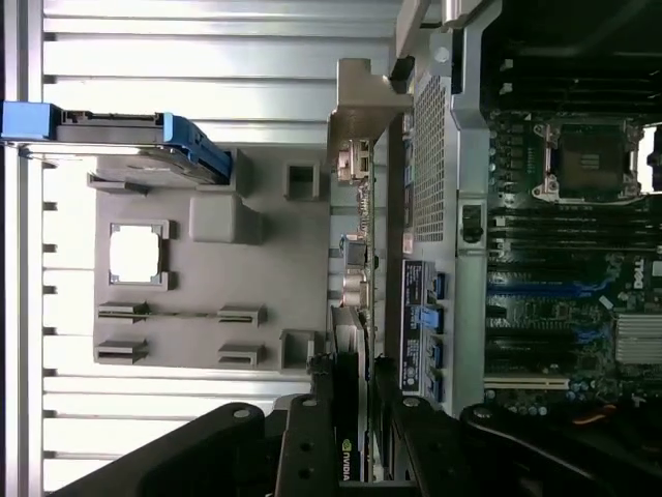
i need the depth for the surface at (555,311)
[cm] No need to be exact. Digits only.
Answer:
37
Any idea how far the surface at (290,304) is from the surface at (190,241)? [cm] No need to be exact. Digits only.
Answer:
11
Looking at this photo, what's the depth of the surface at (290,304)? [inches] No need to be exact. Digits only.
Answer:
15
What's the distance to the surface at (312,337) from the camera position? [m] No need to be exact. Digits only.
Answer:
0.36
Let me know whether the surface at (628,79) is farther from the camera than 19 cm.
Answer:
yes
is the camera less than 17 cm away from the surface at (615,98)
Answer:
no
